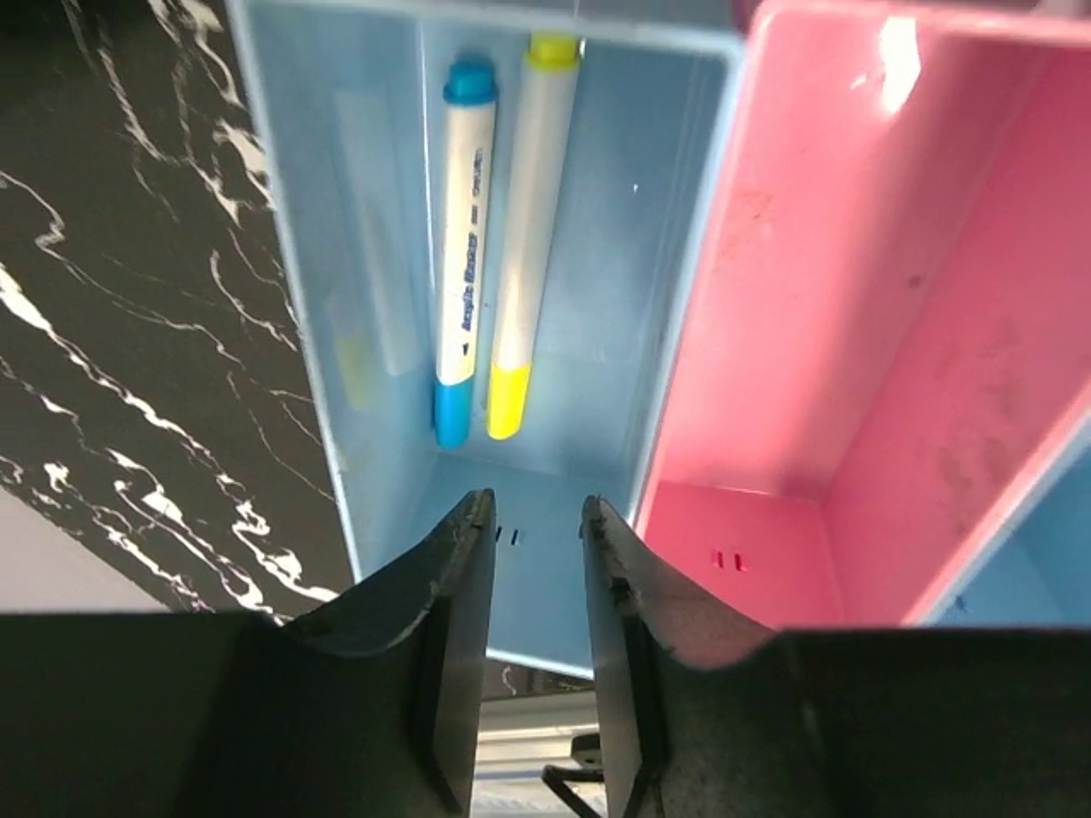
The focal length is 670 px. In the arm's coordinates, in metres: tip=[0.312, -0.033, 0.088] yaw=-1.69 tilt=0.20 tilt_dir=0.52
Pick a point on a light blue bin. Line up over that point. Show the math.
Light blue bin: at (631, 273)
Spot straight below the gripper: (571, 322)
Gap right in the image ≈ 0.017 m
Gap up in the image ≈ 0.018 m
Image right, in the arm's axes = (cos(yaw), sin(yaw)) = (cos(-1.69), sin(-1.69)) = (-0.119, -0.993)
Image up, in the arm's axes = (-sin(yaw), cos(yaw)) = (0.993, -0.119)
Move = gap right * image right + gap up * image up = 0.017 * (-0.119, -0.993) + 0.018 * (0.993, -0.119) = (0.016, -0.019) m
Target = tip + move = (0.312, -0.033) + (0.016, -0.019) = (0.328, -0.052) m
Distance to move = sqrt(0.016^2 + (-0.019)^2) = 0.025 m
Lined up before moving (within 0.02 m)? 0.025 >= 0.02, so no
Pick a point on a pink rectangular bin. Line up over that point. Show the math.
Pink rectangular bin: at (880, 387)
Spot straight below the gripper: (571, 322)
Gap right in the image ≈ 0.096 m
Gap up in the image ≈ -0.012 m
Image right, in the arm's axes = (cos(yaw), sin(yaw)) = (cos(-1.69), sin(-1.69)) = (-0.119, -0.993)
Image up, in the arm's axes = (-sin(yaw), cos(yaw)) = (0.993, -0.119)
Move = gap right * image right + gap up * image up = 0.096 * (-0.119, -0.993) + (-0.012) * (0.993, -0.119) = (-0.023, -0.094) m
Target = tip + move = (0.312, -0.033) + (-0.023, -0.094) = (0.289, -0.127) m
Distance to move = sqrt((-0.023)^2 + (-0.094)^2) = 0.097 m
Lined up before moving (within 0.02 m)? 0.097 >= 0.02, so no
